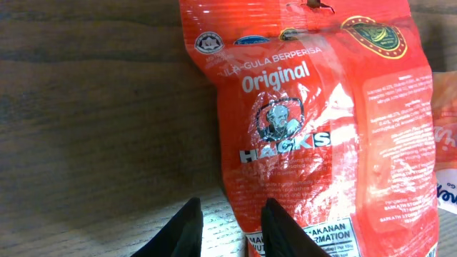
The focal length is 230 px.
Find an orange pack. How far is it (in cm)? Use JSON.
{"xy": [318, 71], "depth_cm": 8.4}
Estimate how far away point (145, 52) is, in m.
0.096
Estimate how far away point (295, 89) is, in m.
0.083
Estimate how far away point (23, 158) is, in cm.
8.8
